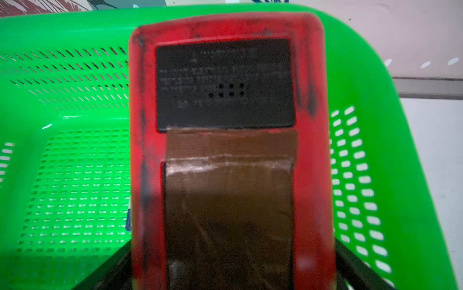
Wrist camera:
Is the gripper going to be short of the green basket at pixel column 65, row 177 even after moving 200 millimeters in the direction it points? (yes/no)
no
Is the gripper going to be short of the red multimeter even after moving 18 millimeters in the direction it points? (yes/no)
no
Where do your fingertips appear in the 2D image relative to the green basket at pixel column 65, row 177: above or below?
below
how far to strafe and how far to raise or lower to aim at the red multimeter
right: 12 millimeters, up: 90 millimeters
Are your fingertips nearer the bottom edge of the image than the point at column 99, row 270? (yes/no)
no
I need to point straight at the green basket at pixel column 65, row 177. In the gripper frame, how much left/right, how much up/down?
left: 188 millimeters, down: 25 millimeters
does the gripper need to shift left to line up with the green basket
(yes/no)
yes
